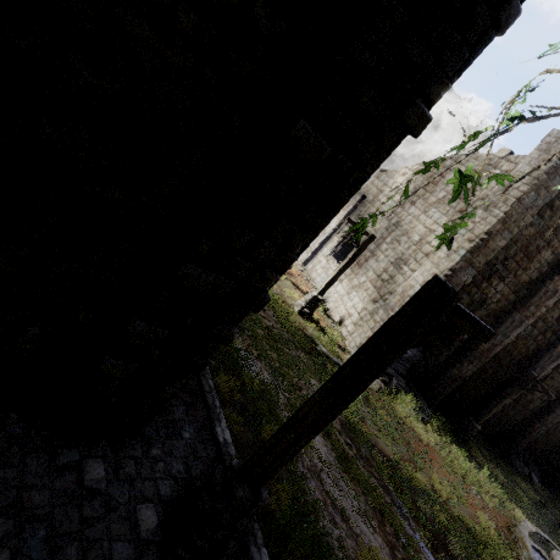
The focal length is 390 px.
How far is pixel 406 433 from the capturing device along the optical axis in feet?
48.8

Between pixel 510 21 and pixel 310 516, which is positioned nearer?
pixel 510 21

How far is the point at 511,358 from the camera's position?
20193mm

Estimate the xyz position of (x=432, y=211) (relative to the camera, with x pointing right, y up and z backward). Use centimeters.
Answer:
(750, 333, -1865)

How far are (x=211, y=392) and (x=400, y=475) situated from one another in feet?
24.4

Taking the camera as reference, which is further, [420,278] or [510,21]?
[420,278]

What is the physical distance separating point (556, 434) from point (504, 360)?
1001cm

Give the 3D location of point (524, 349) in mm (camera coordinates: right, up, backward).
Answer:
(12802, -3634, -20012)

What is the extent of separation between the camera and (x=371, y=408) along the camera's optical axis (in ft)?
47.7

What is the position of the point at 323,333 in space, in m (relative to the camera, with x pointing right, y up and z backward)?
(2.02, -2.40, -17.48)

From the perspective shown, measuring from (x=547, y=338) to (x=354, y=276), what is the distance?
10464 millimetres

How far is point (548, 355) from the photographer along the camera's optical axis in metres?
20.0

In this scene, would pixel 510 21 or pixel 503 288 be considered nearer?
pixel 510 21

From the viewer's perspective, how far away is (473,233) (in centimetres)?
1565

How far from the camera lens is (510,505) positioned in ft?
53.8

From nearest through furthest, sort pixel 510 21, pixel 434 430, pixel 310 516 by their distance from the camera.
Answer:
pixel 510 21 → pixel 310 516 → pixel 434 430

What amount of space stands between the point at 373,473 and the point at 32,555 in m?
8.71

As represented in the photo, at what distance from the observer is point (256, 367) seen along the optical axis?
11227 mm

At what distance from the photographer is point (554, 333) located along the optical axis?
19.8 m

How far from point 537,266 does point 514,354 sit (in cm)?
539

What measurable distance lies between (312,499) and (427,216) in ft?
47.2

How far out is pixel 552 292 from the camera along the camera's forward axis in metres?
17.6

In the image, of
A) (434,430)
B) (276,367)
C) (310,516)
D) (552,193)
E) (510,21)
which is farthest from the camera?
(434,430)
